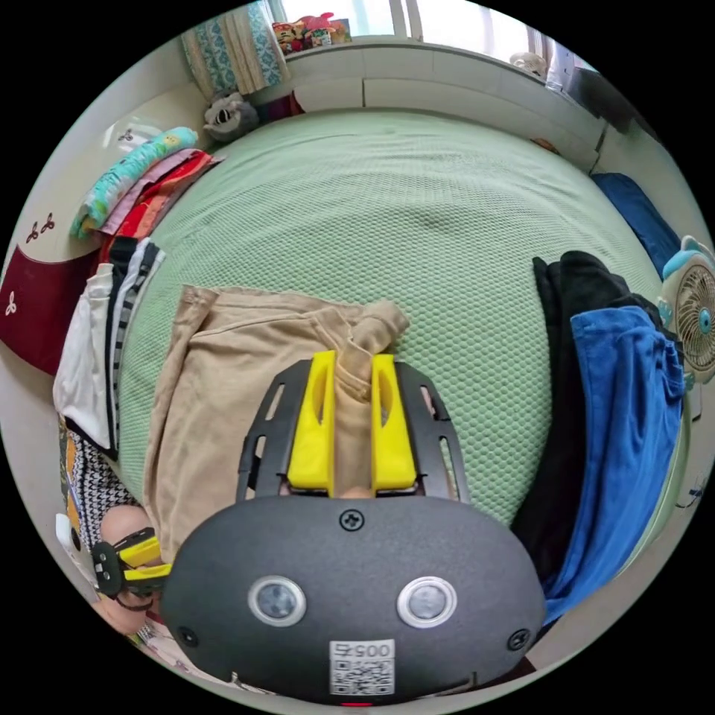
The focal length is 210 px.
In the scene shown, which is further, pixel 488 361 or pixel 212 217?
pixel 212 217

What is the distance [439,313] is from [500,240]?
15.7 centimetres

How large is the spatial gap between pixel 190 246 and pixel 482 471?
1.776 ft

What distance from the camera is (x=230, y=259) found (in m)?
0.24

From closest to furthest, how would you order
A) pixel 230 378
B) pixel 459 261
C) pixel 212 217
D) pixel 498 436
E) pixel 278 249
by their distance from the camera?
1. pixel 498 436
2. pixel 230 378
3. pixel 459 261
4. pixel 278 249
5. pixel 212 217

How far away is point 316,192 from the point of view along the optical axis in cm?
26.9

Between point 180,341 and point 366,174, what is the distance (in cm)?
38.1

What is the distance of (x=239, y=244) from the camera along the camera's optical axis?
0.822 feet

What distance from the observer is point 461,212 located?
0.22m

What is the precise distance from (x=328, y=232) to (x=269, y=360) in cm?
17.5

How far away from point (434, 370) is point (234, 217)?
1.326 feet

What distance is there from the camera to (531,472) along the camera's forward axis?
5.13 inches

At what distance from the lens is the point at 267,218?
0.858ft

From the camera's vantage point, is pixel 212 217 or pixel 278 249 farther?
pixel 212 217

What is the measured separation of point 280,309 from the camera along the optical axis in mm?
190

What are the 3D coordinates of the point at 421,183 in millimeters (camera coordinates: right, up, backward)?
(98, 286, -256)

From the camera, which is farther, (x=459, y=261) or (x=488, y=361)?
(x=459, y=261)

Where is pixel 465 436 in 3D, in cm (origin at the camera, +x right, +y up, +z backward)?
(8.7, -6.2, -15.2)

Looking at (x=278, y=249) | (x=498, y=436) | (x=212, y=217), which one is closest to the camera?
(x=498, y=436)

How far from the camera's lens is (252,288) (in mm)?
211

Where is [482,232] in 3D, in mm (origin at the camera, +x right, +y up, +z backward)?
(160, 167, -213)

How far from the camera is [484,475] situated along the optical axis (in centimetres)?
14.0

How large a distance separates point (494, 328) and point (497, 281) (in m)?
0.06
